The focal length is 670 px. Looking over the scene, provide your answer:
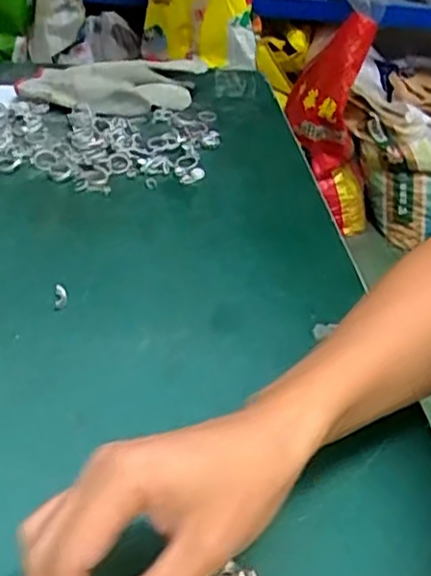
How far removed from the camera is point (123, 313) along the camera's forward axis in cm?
47.1

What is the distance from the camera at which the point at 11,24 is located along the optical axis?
65.68 inches

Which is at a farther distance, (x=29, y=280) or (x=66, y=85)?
(x=66, y=85)

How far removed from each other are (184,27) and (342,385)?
1460 millimetres

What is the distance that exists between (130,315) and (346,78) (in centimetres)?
134.3

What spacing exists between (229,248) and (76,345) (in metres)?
0.16

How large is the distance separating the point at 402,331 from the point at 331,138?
149.4 cm

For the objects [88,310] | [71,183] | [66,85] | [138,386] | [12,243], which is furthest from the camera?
[66,85]

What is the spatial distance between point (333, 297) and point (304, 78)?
53.90 inches

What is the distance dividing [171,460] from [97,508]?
0.107ft

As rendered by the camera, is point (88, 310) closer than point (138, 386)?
No

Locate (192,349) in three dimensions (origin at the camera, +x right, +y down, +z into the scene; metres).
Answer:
(-0.015, 0.040, 0.451)

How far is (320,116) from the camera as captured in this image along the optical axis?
171.1 centimetres

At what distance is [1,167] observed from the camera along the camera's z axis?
1.986ft

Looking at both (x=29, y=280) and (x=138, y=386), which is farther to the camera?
(x=29, y=280)

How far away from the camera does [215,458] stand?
27.5 cm

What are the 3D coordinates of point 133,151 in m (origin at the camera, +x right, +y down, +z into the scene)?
(-0.079, -0.131, 0.639)

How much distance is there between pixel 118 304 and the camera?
18.80 inches

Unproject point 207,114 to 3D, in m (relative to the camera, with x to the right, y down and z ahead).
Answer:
(-0.009, -0.188, 0.717)

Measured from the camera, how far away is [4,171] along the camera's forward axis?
1.977 ft

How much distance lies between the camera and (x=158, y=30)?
5.249ft

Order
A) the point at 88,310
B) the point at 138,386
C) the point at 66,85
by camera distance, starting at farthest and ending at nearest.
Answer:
the point at 66,85 > the point at 88,310 > the point at 138,386

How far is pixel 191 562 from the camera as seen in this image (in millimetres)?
258
